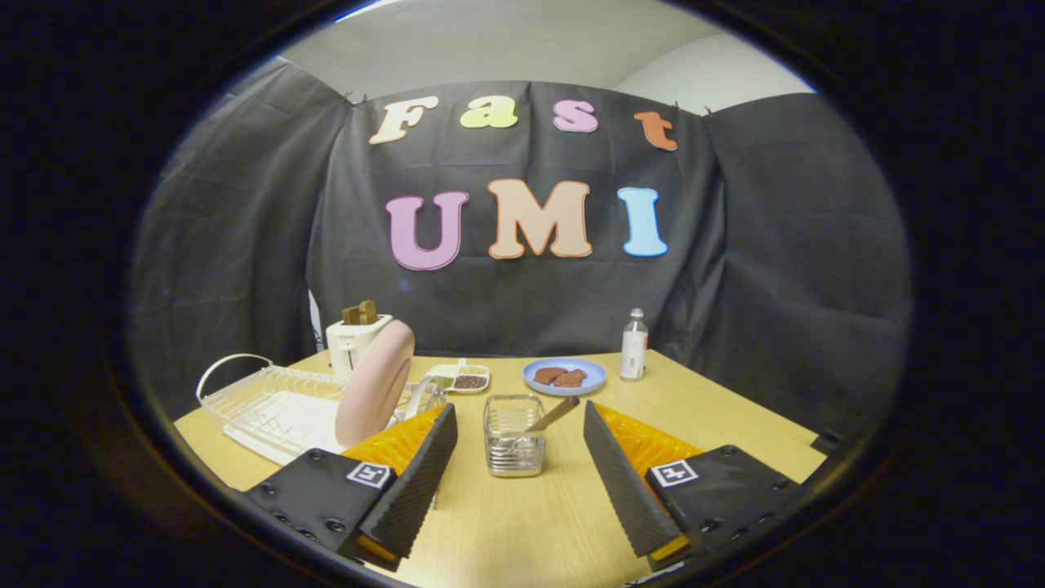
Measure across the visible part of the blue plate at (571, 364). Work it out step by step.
Real size ≈ 20.3 cm
Opposite edges: (523, 377), (605, 377)
Apparent size = 605 − 523 = 82 px
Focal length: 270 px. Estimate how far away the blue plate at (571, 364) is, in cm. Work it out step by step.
Distance from the camera = focal length × real size / apparent size = 270 × 20.3 / 82 = 66.8 cm
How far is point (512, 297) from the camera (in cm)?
90.1
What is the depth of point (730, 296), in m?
0.920
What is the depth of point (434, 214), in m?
0.824
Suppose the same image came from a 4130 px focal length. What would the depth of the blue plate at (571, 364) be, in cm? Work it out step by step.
Distance from the camera = focal length × real size / apparent size = 4130 × 20.3 / 82 = 1022.4 cm
